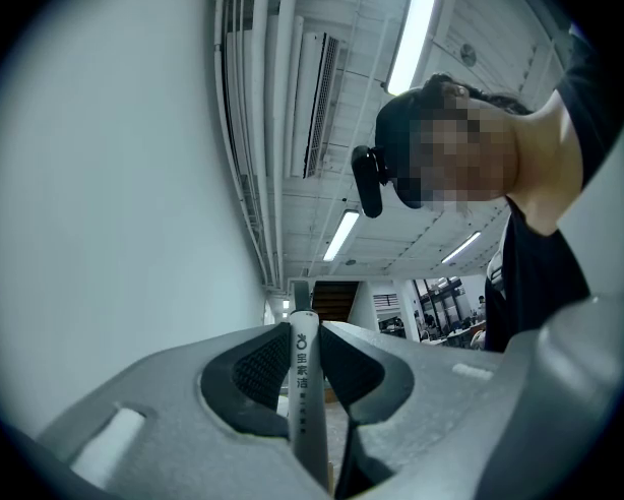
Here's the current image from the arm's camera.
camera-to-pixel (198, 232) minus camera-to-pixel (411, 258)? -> Approximately -2.7 metres.
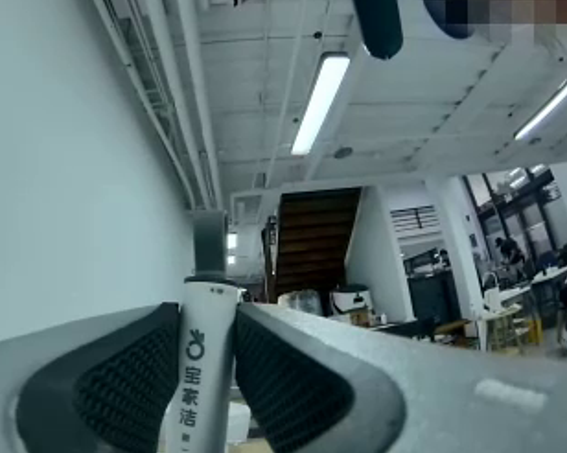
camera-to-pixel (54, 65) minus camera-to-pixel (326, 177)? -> Approximately -3.3 metres.
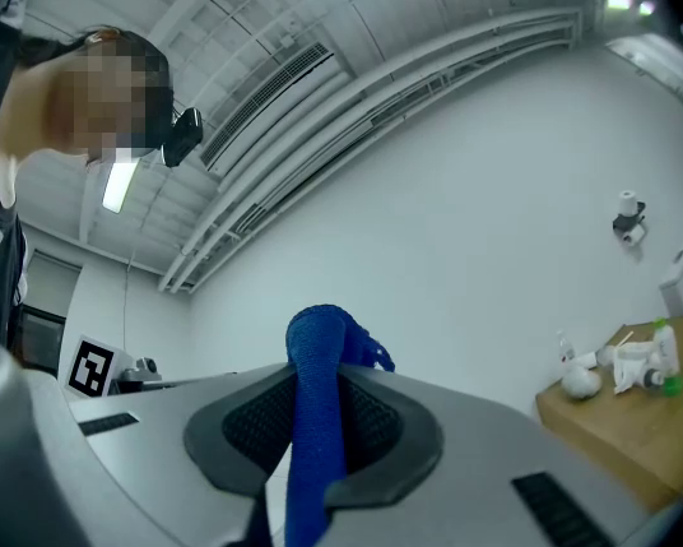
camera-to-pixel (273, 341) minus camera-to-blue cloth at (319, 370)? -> Approximately 1.3 metres.
